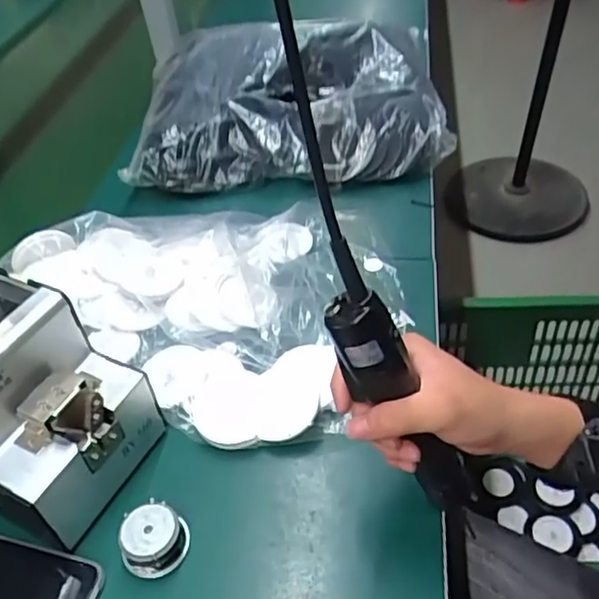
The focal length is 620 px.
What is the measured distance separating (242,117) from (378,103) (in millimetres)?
182

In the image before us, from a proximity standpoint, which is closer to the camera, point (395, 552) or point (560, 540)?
point (395, 552)

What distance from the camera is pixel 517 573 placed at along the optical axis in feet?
1.838

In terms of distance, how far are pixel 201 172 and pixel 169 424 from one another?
14.28 inches

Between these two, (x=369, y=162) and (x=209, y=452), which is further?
(x=369, y=162)

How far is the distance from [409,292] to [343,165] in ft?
0.738

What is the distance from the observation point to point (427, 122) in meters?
0.791

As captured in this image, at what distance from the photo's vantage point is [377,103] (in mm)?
821

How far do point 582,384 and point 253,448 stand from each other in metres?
0.897

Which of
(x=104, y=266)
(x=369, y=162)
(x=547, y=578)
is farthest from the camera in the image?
(x=369, y=162)

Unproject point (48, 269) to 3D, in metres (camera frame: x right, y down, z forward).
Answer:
(-0.262, -0.031, 0.644)

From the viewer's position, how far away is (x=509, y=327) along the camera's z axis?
1.103 metres

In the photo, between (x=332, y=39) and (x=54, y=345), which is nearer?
(x=54, y=345)

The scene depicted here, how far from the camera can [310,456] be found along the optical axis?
51.6 cm

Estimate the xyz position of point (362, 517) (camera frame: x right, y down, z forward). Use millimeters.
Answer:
(49, 168, 477)

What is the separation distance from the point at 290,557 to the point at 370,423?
140 mm

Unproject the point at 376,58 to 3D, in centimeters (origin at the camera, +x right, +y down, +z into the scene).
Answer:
(11.4, -35.8, 91.5)

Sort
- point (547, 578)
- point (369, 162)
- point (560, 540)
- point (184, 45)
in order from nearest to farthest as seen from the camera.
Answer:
point (547, 578)
point (369, 162)
point (184, 45)
point (560, 540)

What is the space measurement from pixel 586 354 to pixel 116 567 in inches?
37.60

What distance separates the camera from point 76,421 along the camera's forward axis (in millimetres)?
454

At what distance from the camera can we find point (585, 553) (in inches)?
45.16

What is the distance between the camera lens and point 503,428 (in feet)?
1.319

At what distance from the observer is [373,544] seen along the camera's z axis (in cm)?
45.9
